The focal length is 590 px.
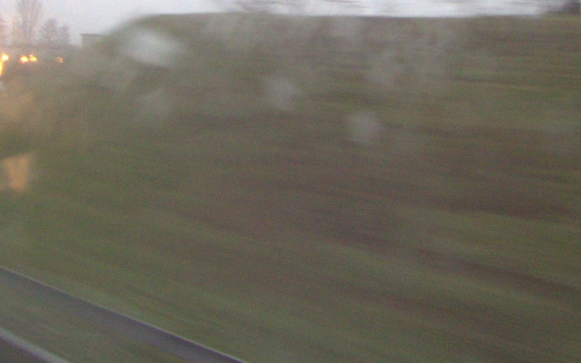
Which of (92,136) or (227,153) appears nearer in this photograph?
(227,153)

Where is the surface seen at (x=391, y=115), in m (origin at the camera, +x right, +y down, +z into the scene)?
(1.19, -0.76, 6.89)

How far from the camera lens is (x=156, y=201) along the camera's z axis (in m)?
6.95

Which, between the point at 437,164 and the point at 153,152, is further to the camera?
the point at 153,152

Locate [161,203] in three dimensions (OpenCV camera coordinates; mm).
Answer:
(-1492, 234, 6835)

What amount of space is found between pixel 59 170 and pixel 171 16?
578cm

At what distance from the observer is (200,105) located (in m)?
8.43

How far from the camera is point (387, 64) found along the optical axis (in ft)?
25.7

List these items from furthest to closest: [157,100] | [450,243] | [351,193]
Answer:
1. [157,100]
2. [351,193]
3. [450,243]

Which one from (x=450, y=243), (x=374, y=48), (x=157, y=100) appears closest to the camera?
(x=450, y=243)

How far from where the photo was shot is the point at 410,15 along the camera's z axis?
904 cm

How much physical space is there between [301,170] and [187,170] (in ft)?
5.02

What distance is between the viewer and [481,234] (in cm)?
526

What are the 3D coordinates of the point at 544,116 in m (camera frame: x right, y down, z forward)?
(2.72, -0.67, 6.24)

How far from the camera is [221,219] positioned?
251 inches

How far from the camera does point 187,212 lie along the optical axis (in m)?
6.61

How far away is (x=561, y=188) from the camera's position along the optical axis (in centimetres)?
543

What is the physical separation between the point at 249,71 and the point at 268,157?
7.67ft

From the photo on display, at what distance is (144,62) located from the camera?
33.5 ft

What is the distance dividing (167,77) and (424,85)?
4.32 m

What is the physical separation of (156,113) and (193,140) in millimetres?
1225

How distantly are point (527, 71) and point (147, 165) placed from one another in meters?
4.83

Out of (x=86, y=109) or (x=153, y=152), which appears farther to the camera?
(x=86, y=109)
